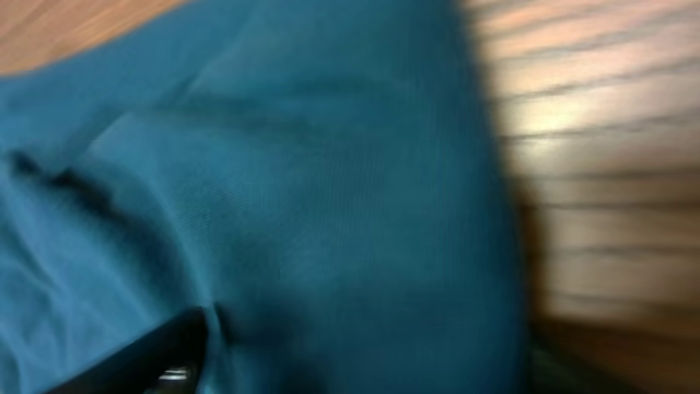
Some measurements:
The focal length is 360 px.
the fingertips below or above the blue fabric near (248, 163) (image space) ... below
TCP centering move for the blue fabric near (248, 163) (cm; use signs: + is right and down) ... (-3.6, -2.8)
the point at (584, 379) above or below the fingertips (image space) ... below
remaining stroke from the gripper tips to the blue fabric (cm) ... 5.1
